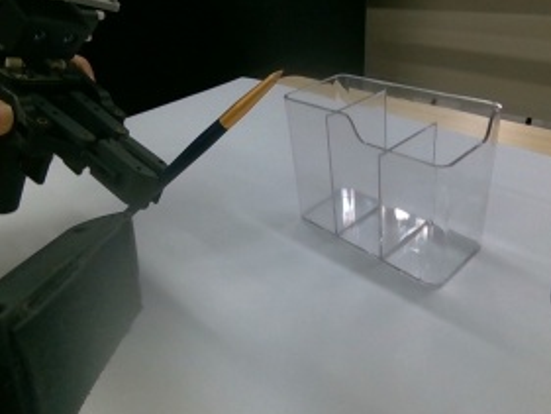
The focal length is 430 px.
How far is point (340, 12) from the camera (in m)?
1.390
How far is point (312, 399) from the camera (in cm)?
20.6
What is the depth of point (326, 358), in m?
0.224
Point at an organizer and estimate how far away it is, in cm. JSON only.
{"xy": [416, 216], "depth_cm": 24.1}
